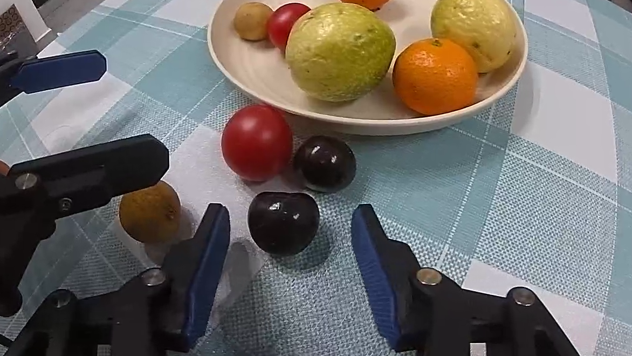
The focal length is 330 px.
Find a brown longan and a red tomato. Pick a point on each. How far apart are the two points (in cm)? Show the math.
Brown longan: at (150, 212), depth ≈ 12.1 cm
Red tomato: at (257, 142), depth ≈ 13.0 cm
Difference in the image plane ≈ 5.1 cm
Depth difference = 13.0 − 12.1 = 0.9 cm
Straight-line distance = √(difference in the image plane² + depth difference²) = √(5.1² + 0.9²) = 5.2 cm
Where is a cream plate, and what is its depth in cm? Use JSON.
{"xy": [253, 68], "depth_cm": 19.3}
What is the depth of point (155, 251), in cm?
13.4
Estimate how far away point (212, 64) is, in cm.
21.3
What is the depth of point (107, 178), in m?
0.09
